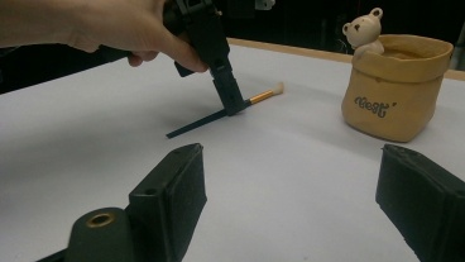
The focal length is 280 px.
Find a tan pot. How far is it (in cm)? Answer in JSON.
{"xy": [389, 100], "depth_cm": 22.8}
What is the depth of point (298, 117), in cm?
30.5
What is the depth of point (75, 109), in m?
0.371
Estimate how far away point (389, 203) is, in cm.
9.8
